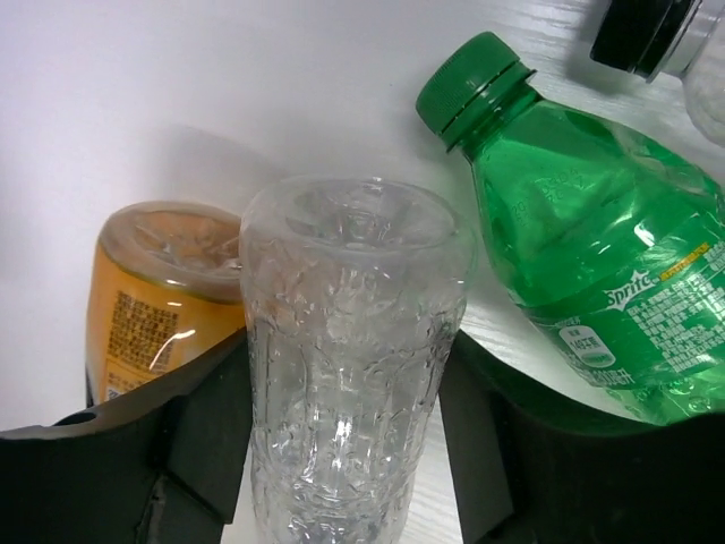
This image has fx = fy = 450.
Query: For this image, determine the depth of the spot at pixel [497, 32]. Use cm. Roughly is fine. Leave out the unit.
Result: 15
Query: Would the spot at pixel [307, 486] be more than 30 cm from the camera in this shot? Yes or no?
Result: No
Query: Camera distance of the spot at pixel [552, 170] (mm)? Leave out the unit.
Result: 116
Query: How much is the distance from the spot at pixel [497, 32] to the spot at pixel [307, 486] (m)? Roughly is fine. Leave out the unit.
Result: 0.16
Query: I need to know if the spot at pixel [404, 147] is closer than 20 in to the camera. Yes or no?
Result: Yes
